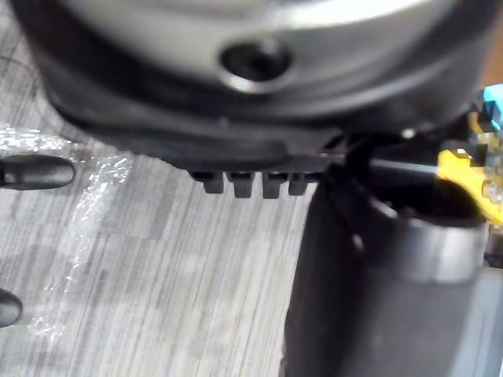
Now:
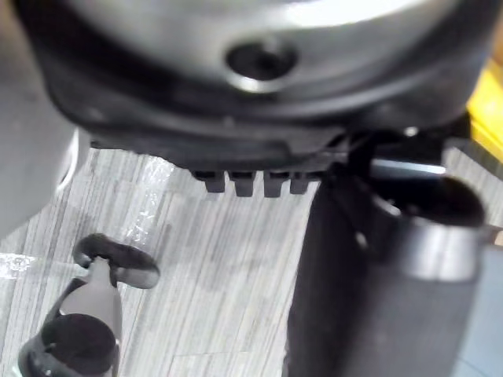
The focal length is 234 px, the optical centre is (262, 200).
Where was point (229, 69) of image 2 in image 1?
moved
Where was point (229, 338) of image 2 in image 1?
out of view
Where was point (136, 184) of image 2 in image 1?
[68, 237]
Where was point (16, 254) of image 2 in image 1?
out of view
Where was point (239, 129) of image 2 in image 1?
on the gripper
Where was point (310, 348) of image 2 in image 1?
on the gripper
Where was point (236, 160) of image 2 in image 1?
on the gripper
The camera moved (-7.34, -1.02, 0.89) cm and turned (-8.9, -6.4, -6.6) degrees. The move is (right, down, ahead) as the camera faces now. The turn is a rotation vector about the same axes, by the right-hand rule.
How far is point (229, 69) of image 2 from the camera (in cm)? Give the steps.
In image 1: it moved, so can't triangulate
Estimated depth ≈ 4.1 cm
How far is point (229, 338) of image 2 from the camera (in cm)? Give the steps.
In image 1: out of view, so can't triangulate
Estimated depth ≈ 84.7 cm
